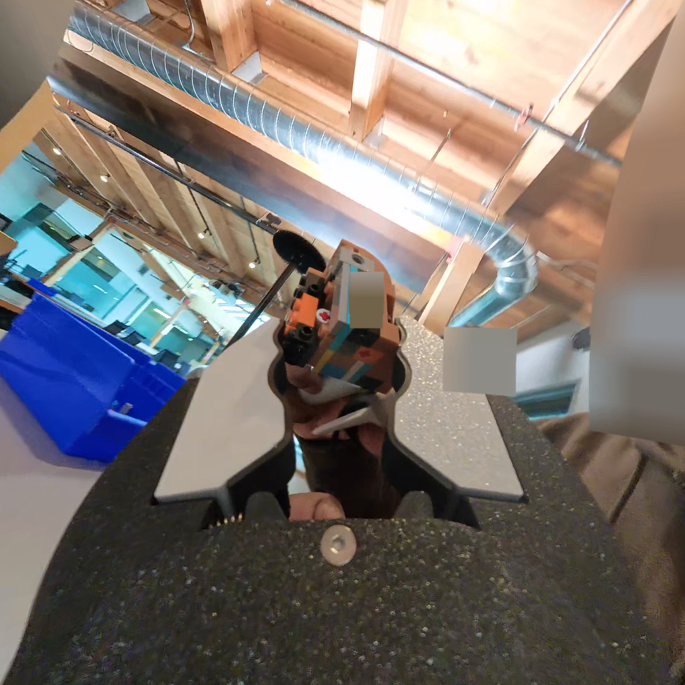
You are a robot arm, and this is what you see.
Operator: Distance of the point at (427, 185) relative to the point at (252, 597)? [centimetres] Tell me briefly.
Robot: Straight line: 230 cm.
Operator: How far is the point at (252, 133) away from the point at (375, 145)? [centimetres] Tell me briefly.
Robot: Close to 108 cm.
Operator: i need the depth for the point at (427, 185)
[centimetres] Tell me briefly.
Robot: Maybe 199 cm.
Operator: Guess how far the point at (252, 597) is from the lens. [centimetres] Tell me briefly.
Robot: Depth: 4 cm.
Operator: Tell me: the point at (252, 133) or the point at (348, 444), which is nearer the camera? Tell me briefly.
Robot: The point at (348, 444) sits closer.
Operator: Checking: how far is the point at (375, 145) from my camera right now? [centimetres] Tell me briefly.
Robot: About 255 cm.
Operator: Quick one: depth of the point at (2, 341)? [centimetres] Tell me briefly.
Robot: It's about 40 cm away.
